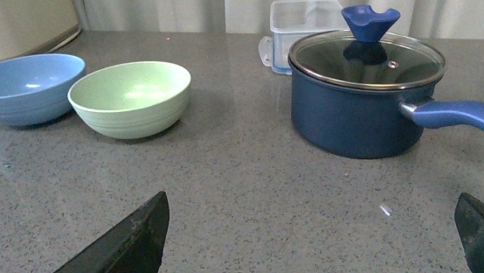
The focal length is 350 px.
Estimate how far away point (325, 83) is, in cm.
34.1
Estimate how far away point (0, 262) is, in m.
0.265
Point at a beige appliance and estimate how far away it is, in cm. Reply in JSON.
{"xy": [37, 14], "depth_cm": 63.1}
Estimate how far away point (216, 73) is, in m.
0.576
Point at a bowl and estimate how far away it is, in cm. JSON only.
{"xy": [132, 101], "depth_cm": 46.6}
